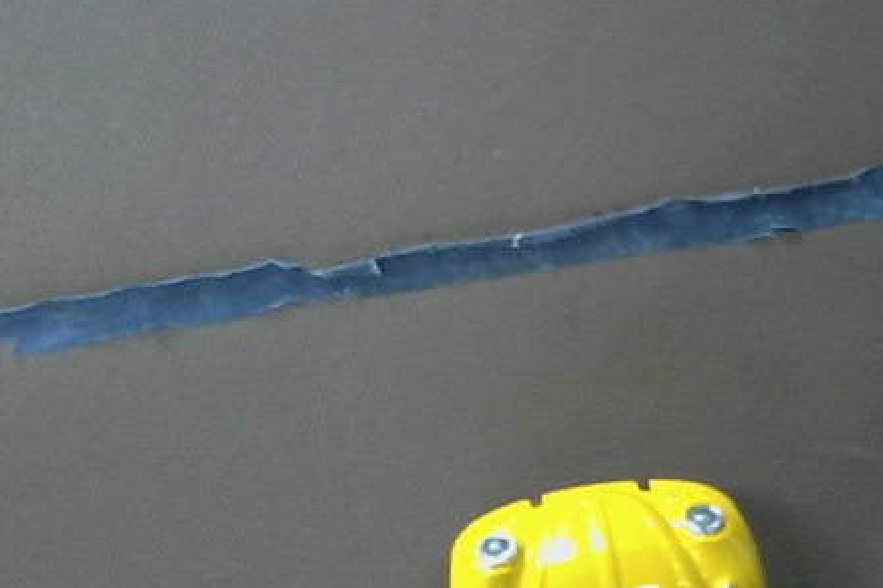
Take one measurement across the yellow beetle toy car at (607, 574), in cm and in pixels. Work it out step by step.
True size ~ 4.5 cm
Endpoints: (452, 574), (763, 574)
Apparent size = 763 - 452 = 311 px
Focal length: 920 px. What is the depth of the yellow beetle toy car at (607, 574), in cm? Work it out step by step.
Depth = focal length * true size / apparent size = 920 * 4.5 / 311 = 13.3 cm
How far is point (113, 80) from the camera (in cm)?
17.4
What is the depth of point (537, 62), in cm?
17.2
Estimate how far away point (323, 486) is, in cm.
16.2
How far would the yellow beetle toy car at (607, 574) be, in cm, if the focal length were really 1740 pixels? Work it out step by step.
Depth = focal length * true size / apparent size = 1740 * 4.5 / 311 = 25.2 cm
